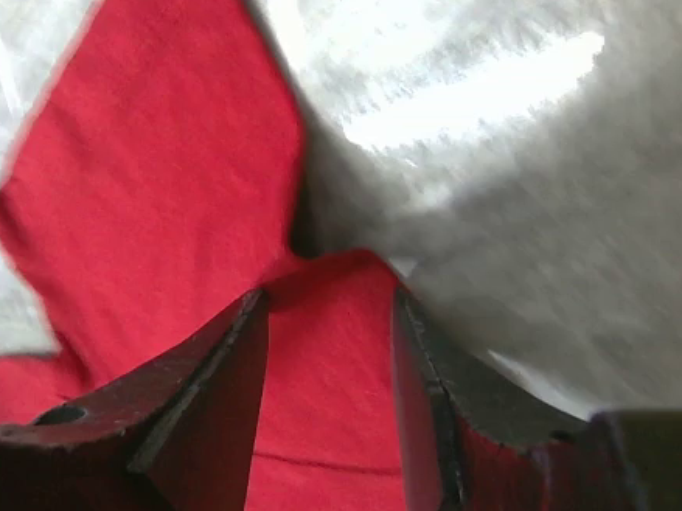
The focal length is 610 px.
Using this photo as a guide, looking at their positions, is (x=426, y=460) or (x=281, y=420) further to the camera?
(x=281, y=420)

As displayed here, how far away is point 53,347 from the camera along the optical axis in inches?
12.06

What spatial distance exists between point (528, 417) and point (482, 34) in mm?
72

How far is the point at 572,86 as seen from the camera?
106mm

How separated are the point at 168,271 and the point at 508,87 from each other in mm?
135

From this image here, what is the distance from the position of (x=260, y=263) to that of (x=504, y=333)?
2.75 inches

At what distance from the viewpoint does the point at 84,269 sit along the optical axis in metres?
0.244

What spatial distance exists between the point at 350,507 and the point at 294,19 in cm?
14.7

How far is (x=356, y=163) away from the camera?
143mm

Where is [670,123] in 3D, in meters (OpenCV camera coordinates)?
(0.055, -0.022, 0.099)

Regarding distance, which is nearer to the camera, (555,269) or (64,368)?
(555,269)

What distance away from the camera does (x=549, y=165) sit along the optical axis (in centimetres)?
11.4

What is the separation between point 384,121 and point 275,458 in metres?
0.130

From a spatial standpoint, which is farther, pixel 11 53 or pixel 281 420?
pixel 11 53

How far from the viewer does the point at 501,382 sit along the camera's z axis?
0.293ft

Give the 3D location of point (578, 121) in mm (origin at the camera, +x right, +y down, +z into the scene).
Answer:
(43, -24, 108)

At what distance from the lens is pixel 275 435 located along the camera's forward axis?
0.206m

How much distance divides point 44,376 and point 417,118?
26.6 cm

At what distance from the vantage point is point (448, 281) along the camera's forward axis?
140 millimetres

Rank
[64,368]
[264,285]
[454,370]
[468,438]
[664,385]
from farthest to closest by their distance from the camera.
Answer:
1. [64,368]
2. [264,285]
3. [664,385]
4. [454,370]
5. [468,438]

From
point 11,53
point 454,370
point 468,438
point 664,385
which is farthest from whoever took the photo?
point 11,53

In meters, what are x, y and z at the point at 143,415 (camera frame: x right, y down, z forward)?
(-0.024, 0.019, 0.075)

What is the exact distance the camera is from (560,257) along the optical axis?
12.1cm
